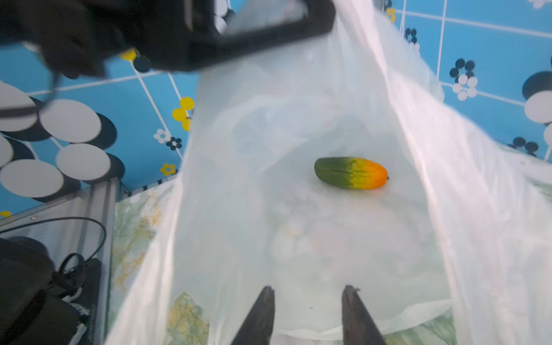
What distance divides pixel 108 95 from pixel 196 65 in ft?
1.527

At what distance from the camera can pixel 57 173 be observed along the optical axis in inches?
19.78

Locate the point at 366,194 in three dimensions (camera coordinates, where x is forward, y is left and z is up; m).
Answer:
(0.377, -0.160, -0.036)

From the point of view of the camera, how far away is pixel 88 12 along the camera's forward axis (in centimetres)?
7.2

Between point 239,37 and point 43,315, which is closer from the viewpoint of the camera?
point 239,37

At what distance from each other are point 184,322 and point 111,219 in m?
0.262

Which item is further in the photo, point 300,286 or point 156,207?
point 156,207

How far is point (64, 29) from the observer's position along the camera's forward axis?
0.231 ft

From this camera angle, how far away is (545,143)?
36.3 centimetres

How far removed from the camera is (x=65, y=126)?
1.535 feet

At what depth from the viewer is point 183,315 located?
29.6cm

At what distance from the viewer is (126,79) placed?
1.530 feet

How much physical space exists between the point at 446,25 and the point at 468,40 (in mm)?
59

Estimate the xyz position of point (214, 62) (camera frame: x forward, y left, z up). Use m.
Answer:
(0.104, 0.026, 0.046)

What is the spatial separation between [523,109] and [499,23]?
16.4 cm

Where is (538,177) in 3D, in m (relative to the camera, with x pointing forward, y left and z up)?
(0.324, -0.449, -0.009)

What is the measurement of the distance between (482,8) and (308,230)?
52.5 centimetres

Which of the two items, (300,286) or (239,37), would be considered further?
(300,286)

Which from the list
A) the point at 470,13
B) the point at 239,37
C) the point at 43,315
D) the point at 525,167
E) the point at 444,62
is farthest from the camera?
the point at 444,62

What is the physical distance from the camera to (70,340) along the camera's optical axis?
301 millimetres

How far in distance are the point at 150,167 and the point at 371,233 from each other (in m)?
0.502

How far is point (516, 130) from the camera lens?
0.398 m

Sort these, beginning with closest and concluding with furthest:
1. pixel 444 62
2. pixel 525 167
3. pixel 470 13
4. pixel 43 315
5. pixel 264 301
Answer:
1. pixel 264 301
2. pixel 43 315
3. pixel 525 167
4. pixel 470 13
5. pixel 444 62
